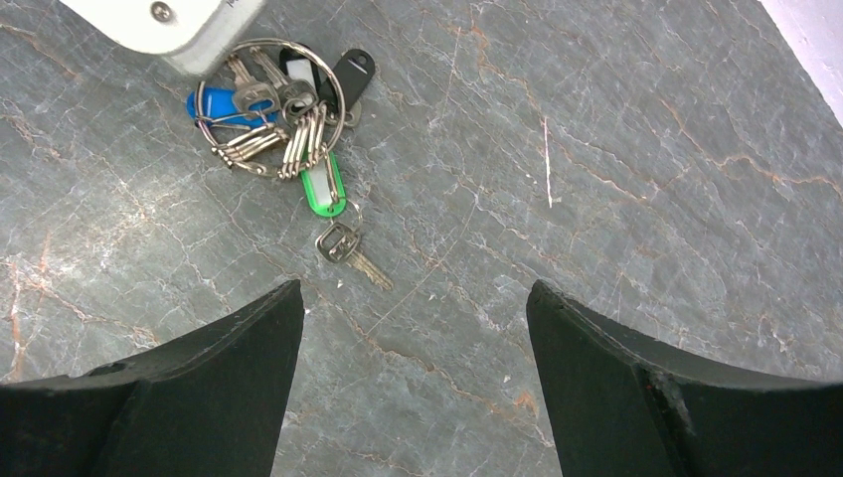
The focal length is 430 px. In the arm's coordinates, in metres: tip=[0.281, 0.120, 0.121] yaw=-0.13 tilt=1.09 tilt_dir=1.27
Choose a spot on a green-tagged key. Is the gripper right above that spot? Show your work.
Green-tagged key: at (341, 243)
Where the gripper would land: (357, 300)
Gap right in the picture ≈ -0.010 m
Gap up in the picture ≈ 0.033 m
Picture right, in the arm's axes = (cos(yaw), sin(yaw)) = (cos(-0.13), sin(-0.13)) = (0.992, -0.130)
Picture up, in the arm's axes = (-sin(yaw), cos(yaw)) = (0.130, 0.992)
Move = gap right × picture right + gap up × picture up = -0.010 × (0.992, -0.130) + 0.033 × (0.130, 0.992) = (-0.006, 0.034) m
Target = tip + move = (0.281, 0.120) + (-0.006, 0.034) = (0.275, 0.154) m
Distance to move = √((-0.006)² + 0.034²) = 0.035 m
Lined up (within 0.02 m)? 0.035 ≥ 0.02, so no
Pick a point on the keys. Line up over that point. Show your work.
Keys: at (272, 114)
Where the gripper would land: (357, 300)
Gap right in the picture ≈ -0.053 m
Gap up in the picture ≈ 0.108 m
Picture right, in the arm's axes = (cos(yaw), sin(yaw)) = (cos(-0.13), sin(-0.13)) = (0.992, -0.130)
Picture up, in the arm's axes = (-sin(yaw), cos(yaw)) = (0.130, 0.992)
Move = gap right × picture right + gap up × picture up = -0.053 × (0.992, -0.130) + 0.108 × (0.130, 0.992) = (-0.039, 0.114) m
Target = tip + move = (0.281, 0.120) + (-0.039, 0.114) = (0.242, 0.234) m
Distance to move = √((-0.039)² + 0.114²) = 0.120 m
Already lined up (within 0.02 m)? 0.120 ≥ 0.02, so no
